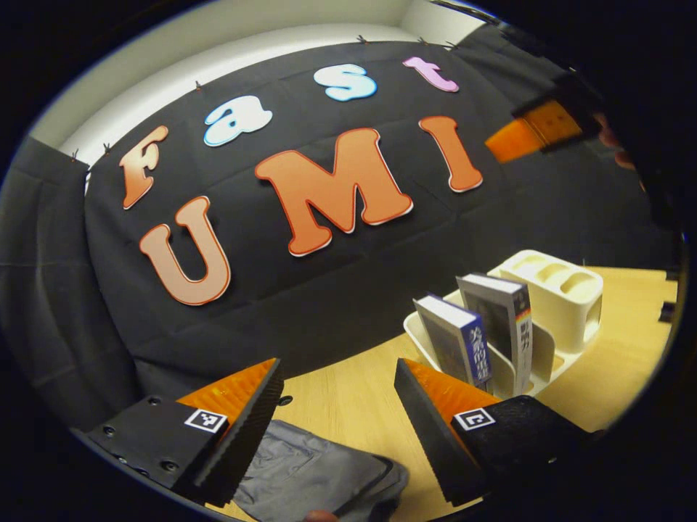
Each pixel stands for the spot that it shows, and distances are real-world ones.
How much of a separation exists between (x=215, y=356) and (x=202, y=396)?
2.457 ft

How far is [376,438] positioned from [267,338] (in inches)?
18.59

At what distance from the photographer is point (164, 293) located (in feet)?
1.902

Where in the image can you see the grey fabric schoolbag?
(314, 475)

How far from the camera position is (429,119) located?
0.590m

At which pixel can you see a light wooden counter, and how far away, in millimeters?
[343,395], 505 millimeters

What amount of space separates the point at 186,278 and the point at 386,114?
83.6cm

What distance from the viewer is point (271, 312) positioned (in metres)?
0.636

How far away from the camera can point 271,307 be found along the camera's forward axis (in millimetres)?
632

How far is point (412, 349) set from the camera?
23.79 inches

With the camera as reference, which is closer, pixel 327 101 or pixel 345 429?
pixel 345 429

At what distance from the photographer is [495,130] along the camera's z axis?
24.42 inches

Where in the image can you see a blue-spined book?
(463, 344)

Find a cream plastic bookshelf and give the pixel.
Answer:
(554,286)

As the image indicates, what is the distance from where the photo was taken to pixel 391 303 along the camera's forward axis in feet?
2.229

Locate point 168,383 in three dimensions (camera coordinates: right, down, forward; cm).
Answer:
(-76.6, 59.8, 62.6)

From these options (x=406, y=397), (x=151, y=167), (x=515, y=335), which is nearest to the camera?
(x=406, y=397)

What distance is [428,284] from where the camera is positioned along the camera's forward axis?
0.686 m

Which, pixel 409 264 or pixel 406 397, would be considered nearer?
pixel 406 397

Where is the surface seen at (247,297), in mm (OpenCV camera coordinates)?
(-291, 119, 614)

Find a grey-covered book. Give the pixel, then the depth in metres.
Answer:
[506, 319], 0.263 metres

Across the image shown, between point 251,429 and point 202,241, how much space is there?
2.098 feet
